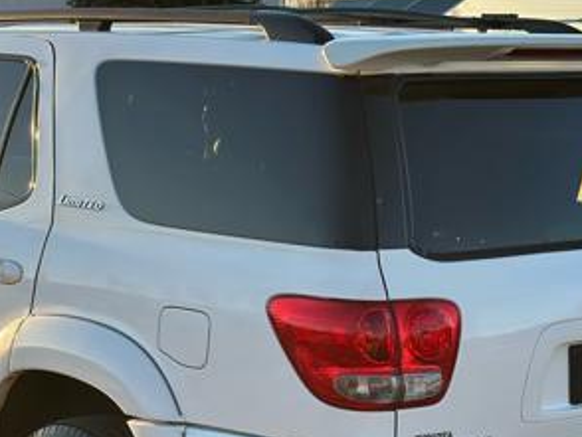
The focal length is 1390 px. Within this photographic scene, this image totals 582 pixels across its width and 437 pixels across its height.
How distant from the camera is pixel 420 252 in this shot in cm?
352

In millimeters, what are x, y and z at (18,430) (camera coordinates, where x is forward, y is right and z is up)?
(4258, -842, -656)

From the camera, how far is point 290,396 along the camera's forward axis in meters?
3.46

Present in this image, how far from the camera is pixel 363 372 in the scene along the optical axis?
341 cm

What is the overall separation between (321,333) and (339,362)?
84mm

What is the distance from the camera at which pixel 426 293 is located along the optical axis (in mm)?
3461

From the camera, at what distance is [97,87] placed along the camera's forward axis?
162 inches

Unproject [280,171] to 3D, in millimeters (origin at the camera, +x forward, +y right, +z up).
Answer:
(3620, -29, 123)

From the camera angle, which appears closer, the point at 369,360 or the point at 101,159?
the point at 369,360

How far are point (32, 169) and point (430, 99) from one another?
1249 millimetres

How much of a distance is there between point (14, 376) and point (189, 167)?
841mm

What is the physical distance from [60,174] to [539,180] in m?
1.37

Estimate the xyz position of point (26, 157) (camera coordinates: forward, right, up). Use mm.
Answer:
(4238, -810, 189)

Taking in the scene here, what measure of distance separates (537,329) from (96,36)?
5.20ft

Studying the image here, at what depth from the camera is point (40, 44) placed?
433 cm

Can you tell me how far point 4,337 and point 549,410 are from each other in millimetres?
1564

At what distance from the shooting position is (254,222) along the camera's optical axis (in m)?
3.62

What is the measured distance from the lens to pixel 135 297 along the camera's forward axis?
372 cm

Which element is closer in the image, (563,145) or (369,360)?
(369,360)

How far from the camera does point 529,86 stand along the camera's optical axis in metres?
4.00
